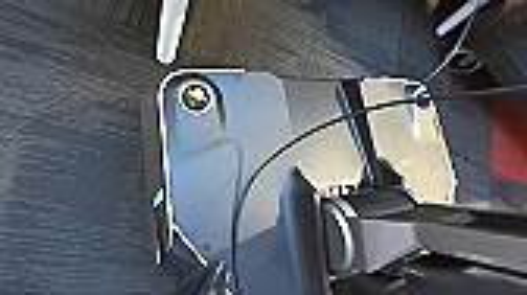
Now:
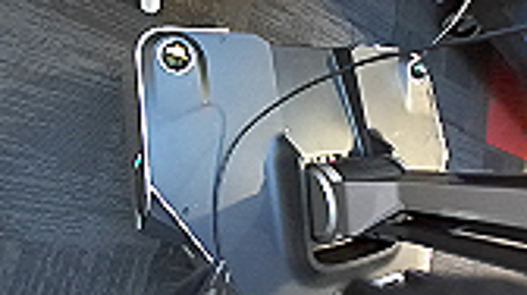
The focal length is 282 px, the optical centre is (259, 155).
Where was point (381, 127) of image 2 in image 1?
[390, 156]
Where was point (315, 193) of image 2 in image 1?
[330, 227]
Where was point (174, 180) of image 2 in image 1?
[194, 216]
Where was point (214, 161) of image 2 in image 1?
[233, 196]
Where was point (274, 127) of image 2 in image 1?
[288, 161]
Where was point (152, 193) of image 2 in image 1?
[174, 230]
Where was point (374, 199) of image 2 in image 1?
[391, 237]
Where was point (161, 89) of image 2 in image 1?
[182, 129]
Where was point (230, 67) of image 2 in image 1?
[246, 105]
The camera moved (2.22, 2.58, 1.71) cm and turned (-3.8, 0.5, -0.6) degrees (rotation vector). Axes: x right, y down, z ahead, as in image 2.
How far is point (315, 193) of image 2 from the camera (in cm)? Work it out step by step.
In image 1: (330, 227)
Lens distortion: small
Without the rotation = (330, 227) rotated by (3.8, -0.5, 0.6) degrees = (326, 208)
Parallax in y = 208 - 193 = 15 px
Pixels from centre = 208 - 155 = 53 px
Depth = (focal length × move down - pixels from centre × move ahead) / parallax = (282 × 2.58 - 53 × 1.71) / 15 = (727.56 - 90.63) / 15 = 636.93 / 15 = 42.5 cm
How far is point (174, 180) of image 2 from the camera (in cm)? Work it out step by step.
In image 1: (194, 216)
Lens distortion: small
Without the rotation = (194, 216) rotated by (3.8, -0.5, 0.6) degrees = (192, 196)
Parallax in x = 192 - 174 = 18 px
Pixels from centre = 192 - 259 = -67 px
Depth = (focal length × move right - pixels from centre × move ahead) / parallax = (282 × 2.22 - (-67) × 1.71) / 18 = (626.04 - (-114.57)) / 18 = 740.61 / 18 = 41.1 cm
